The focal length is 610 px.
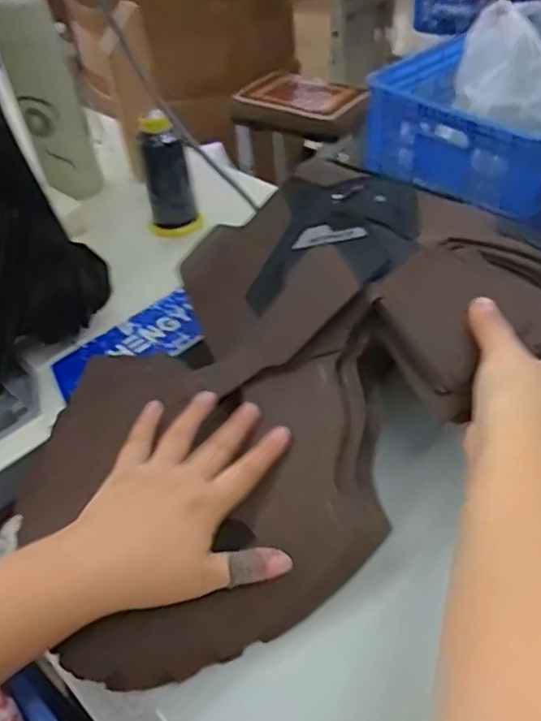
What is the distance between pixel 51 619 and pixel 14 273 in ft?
0.97

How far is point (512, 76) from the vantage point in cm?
110.1

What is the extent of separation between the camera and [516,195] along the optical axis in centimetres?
108.7

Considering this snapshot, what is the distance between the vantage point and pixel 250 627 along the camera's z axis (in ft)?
1.19

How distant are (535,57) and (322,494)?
0.99 meters

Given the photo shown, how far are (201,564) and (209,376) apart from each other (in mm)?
150

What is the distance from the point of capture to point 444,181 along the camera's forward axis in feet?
3.77

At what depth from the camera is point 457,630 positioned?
0.26m

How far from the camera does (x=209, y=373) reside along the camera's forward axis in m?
0.46

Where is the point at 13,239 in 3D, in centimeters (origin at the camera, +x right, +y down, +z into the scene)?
(-20.0, -9.3, 49.6)

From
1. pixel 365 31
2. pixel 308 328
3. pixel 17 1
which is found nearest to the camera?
pixel 308 328

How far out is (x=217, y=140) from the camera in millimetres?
1616

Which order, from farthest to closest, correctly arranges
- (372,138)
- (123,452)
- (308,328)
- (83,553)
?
(372,138) > (308,328) > (123,452) > (83,553)

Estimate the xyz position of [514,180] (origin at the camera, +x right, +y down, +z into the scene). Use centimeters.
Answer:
(42.2, -30.6, 108.0)

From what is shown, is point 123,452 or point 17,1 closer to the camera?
point 123,452

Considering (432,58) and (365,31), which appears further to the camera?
(365,31)

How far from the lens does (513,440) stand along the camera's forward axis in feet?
1.07

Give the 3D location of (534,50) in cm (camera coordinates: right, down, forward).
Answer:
(44.4, -51.5, 107.2)

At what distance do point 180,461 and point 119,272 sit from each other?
357 millimetres

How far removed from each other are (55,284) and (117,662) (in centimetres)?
32.3

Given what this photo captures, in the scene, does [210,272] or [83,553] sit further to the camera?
[210,272]

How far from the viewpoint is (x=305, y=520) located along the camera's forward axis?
0.39 metres

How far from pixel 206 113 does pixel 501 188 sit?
0.81 metres
